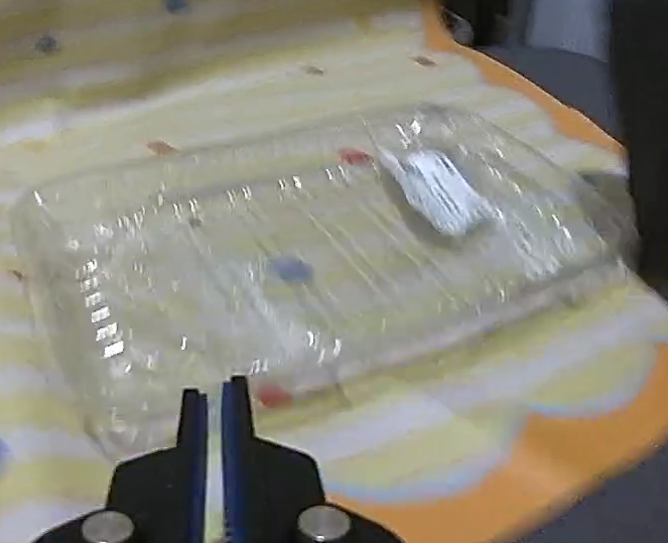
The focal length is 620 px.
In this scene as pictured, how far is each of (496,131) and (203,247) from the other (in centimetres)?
19.1

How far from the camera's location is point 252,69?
386mm

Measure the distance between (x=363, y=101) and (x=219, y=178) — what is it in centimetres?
12.3

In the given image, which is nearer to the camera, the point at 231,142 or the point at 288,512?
the point at 288,512

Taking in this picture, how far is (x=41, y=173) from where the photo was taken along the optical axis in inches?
11.60

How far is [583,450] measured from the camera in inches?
7.33

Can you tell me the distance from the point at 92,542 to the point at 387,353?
14.6 cm

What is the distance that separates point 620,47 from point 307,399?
0.577 feet

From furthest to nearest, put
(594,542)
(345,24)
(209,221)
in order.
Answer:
(345,24)
(209,221)
(594,542)

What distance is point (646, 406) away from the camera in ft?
0.668

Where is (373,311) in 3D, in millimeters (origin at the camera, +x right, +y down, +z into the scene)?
(14, 14, 224)

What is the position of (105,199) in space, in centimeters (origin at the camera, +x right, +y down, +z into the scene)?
(-10.3, -3.3, 26.6)

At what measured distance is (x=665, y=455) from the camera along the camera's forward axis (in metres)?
0.189

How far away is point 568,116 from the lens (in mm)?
359

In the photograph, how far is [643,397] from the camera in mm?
207

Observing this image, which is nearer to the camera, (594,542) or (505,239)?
(594,542)

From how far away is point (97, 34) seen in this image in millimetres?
323

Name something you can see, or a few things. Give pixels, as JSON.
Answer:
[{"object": "clear plastic container", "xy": [314, 253]}]
